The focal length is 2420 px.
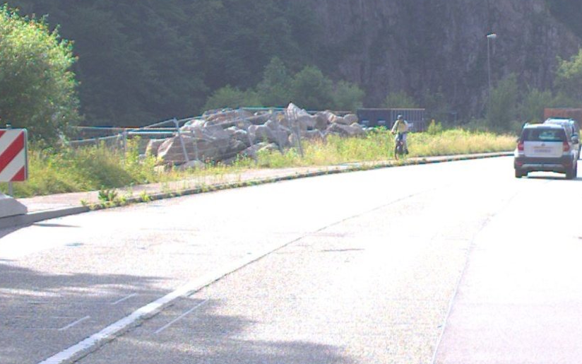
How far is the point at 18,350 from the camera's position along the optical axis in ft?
53.0

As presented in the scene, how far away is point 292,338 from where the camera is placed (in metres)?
17.2

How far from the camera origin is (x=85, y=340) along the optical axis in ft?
55.5

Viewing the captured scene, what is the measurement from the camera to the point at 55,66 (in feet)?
172

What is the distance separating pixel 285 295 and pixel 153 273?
9.25 ft

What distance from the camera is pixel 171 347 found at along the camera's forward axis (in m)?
16.5

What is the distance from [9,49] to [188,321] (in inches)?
1377

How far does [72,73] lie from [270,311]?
35.0m

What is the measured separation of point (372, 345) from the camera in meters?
16.8

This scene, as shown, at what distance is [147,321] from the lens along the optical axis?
60.3 ft

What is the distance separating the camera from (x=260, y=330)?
58.2 feet

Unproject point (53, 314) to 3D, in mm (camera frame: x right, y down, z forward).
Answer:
(-1832, 1014, 18827)

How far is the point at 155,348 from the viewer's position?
53.9 ft

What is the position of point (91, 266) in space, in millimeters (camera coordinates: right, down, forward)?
(-2036, 850, 24843)

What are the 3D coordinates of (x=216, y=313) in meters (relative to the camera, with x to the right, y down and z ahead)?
(-0.59, 1.03, 19.18)
